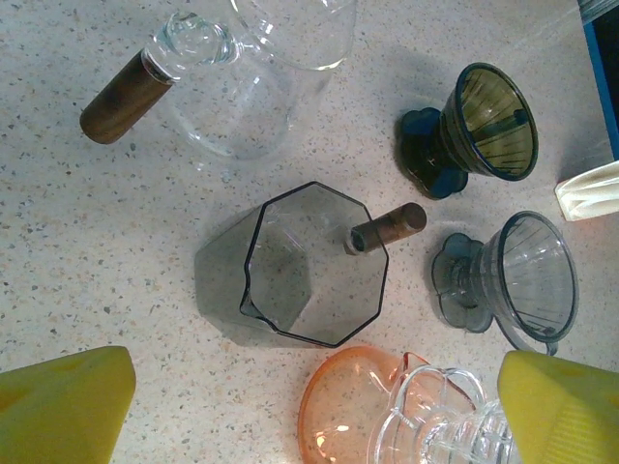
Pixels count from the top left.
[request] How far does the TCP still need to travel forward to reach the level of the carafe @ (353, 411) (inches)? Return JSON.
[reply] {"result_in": 4.9}
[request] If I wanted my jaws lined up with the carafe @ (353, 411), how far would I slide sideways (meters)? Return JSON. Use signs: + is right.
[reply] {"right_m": 0.030}
